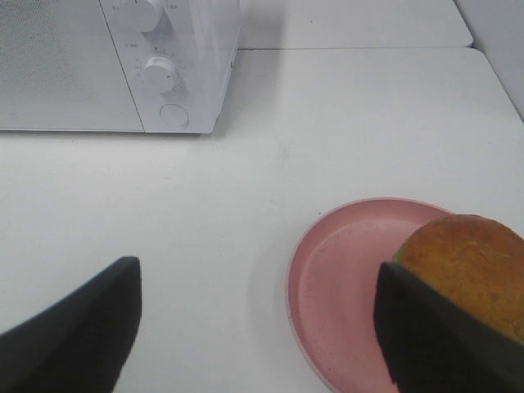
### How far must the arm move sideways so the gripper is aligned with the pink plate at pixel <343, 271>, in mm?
right: 81 millimeters

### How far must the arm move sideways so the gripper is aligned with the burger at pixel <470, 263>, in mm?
right: 142 millimeters

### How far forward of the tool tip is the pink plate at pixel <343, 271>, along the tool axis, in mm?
~231 millimeters

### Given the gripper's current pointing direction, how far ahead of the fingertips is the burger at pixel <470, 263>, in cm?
~13.5 centimeters

